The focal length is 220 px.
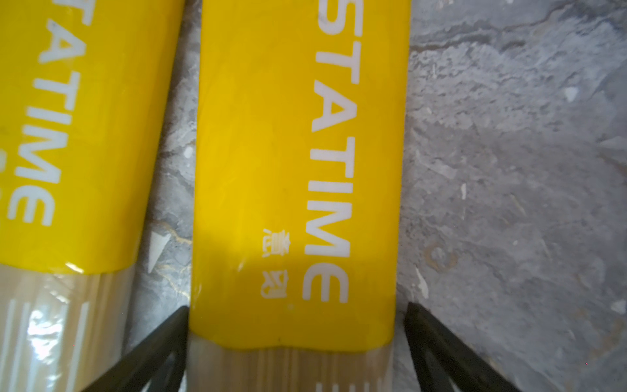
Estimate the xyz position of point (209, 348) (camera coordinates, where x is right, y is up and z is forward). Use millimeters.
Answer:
(-30, -50, 75)

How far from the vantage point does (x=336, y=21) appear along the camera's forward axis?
74 millimetres

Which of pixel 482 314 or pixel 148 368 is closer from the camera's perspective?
pixel 148 368

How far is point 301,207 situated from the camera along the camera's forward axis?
7.4cm

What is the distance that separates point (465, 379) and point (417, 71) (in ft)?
0.353

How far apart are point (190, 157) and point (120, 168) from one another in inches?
1.06

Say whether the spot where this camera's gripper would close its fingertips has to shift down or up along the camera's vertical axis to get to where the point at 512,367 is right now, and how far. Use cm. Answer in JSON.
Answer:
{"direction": "down", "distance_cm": 2.0}

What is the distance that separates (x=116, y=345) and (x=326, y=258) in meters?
0.104

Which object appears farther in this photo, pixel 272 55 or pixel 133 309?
pixel 133 309

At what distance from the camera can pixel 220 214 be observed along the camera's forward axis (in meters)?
0.075

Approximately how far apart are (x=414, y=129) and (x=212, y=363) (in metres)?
0.117

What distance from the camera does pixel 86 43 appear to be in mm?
80

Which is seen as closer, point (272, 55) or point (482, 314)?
point (272, 55)

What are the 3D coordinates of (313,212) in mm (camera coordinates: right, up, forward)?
(5, -6, 74)

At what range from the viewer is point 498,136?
95 millimetres

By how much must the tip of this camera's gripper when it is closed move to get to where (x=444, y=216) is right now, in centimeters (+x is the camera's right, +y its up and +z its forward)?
(6.6, 4.0, 0.2)

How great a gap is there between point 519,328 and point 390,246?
0.074 metres

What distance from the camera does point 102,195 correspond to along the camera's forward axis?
0.280 feet

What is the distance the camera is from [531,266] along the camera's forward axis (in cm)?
9.4

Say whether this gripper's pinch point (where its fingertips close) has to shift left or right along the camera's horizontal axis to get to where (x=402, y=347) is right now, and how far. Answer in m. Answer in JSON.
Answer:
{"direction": "right", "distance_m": 0.048}

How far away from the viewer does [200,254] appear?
0.252 feet

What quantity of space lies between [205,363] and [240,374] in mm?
13

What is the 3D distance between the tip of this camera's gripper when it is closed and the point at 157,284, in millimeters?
68

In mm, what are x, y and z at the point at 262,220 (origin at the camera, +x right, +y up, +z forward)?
(-12, -9, 73)

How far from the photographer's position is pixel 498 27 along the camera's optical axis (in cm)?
9.5
